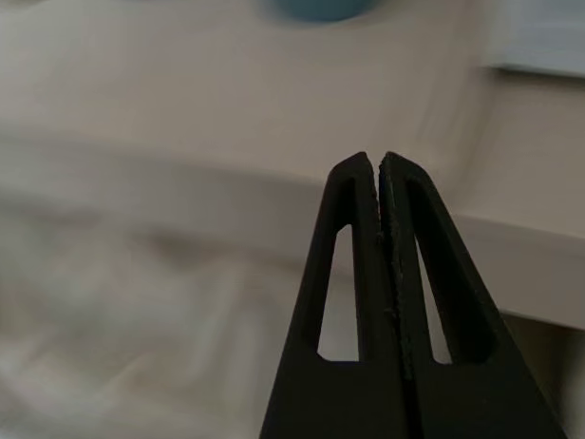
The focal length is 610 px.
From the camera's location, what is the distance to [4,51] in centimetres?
59.0

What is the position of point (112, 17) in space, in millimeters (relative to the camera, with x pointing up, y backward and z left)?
(198, -605, 175)

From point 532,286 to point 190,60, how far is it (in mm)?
331

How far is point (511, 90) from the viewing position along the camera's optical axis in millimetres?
429

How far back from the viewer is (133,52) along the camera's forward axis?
1.809 ft

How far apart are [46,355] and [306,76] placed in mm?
678

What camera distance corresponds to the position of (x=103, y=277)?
0.887 m

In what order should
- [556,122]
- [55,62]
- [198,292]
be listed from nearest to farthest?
[556,122] < [55,62] < [198,292]

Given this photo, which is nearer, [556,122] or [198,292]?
[556,122]

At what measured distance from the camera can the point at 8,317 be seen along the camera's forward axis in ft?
3.353

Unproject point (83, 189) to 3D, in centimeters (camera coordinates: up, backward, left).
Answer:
(2.6, -53.1, 17.7)

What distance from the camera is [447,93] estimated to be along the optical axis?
42.5 centimetres

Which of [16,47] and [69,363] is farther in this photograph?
[69,363]

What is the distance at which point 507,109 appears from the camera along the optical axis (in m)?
0.418

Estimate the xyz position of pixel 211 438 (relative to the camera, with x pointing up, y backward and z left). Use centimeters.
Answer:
(-30.8, -87.8, 11.4)

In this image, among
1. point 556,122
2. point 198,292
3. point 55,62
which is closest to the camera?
point 556,122

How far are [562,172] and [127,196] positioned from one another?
331 mm

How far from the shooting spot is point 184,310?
2.724ft

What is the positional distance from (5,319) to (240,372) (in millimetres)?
455

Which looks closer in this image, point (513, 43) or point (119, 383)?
point (513, 43)

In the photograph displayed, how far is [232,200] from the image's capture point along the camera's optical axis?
45.4 centimetres

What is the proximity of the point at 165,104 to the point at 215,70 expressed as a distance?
0.054 metres

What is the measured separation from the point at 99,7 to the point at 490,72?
0.403 m
